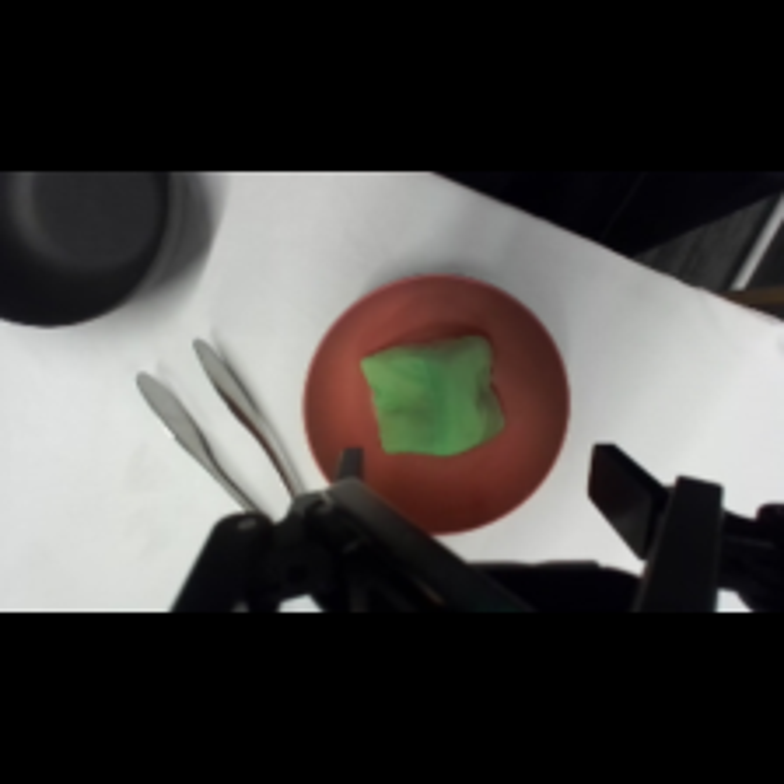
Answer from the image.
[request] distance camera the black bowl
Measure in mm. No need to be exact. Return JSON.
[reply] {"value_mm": 312}
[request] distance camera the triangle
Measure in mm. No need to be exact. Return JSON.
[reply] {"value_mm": 296}
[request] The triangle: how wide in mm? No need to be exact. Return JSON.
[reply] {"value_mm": 85}
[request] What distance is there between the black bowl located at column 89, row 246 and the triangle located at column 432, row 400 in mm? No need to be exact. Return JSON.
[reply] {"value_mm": 277}
